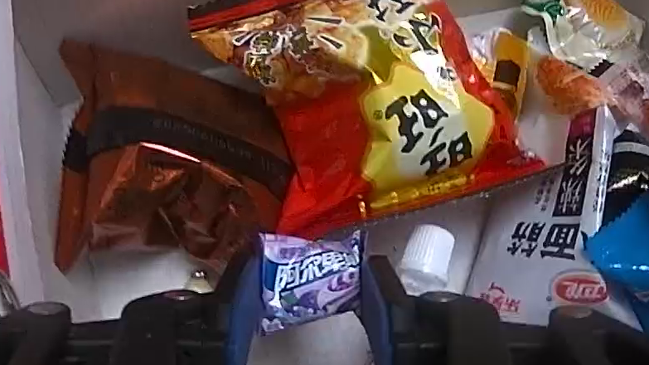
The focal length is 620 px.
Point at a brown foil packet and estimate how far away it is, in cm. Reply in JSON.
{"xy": [162, 175], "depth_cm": 18.4}
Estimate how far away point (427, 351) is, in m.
0.101
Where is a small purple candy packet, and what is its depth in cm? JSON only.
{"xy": [307, 283], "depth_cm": 15.6}
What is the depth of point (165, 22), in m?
0.214
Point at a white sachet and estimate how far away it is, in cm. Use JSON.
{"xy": [560, 225], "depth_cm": 20.0}
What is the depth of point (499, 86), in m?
0.217
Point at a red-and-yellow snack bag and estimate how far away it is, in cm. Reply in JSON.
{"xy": [394, 100], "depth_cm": 18.5}
